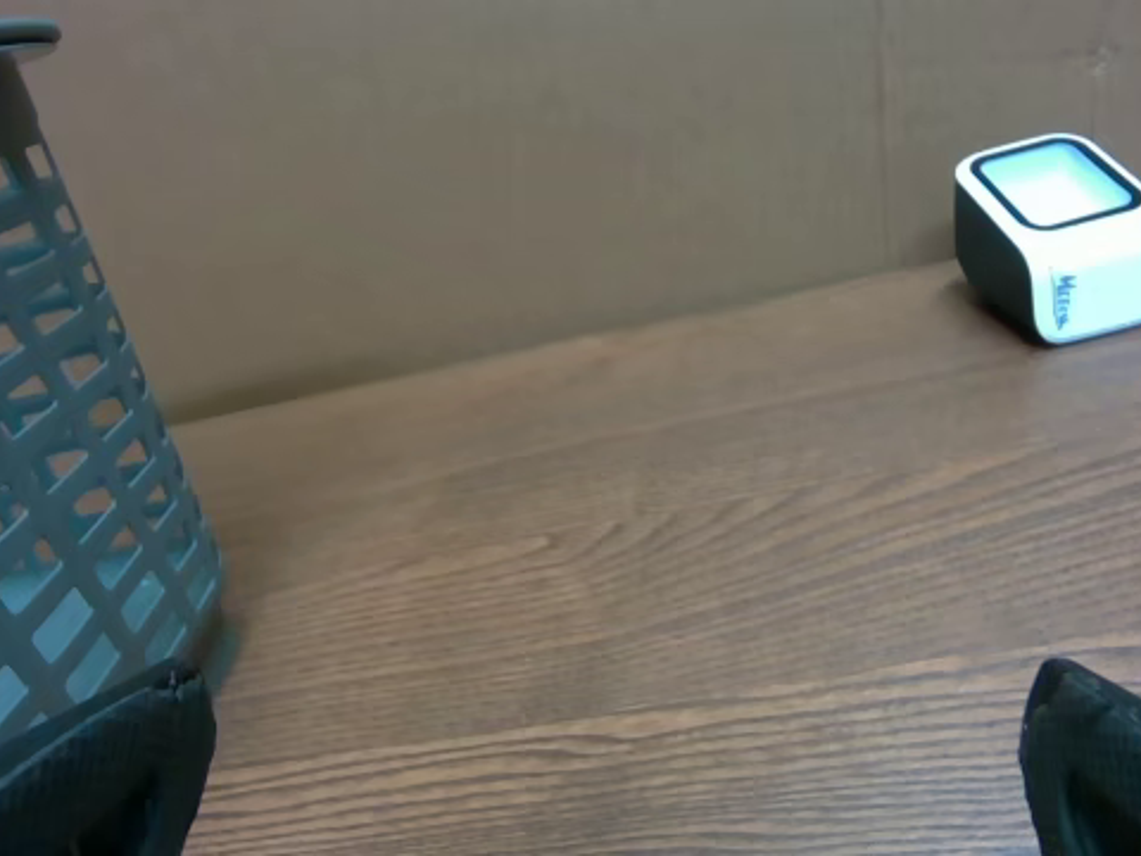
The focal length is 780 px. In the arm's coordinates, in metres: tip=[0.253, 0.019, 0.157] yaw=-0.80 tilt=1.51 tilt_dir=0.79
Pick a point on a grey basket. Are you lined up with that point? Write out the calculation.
Grey basket: pixel (34, 562)
Where the gripper would land, going straight down: below the picture
Error right in the picture ~ -0.214 m
Error up in the picture ~ 0.141 m
Picture right, in the arm's axes = (cos(yaw), sin(yaw)) = (cos(-0.80), sin(-0.80)) = (0.697, -0.717)
Picture up, in the arm's axes = (-sin(yaw), cos(yaw)) = (0.717, 0.697)
Move = error right * picture right + error up * picture up = -0.214 * (0.697, -0.717) + 0.141 * (0.717, 0.697) = (-0.048, 0.252) m
Goal = tip + move = (0.253, 0.019) + (-0.048, 0.252) = (0.205, 0.271) m
Distance to move = sqrt((-0.048)**2 + 0.252**2) = 0.257 m
Lined up (within 0.02 m)? 0.257 >= 0.02, so no
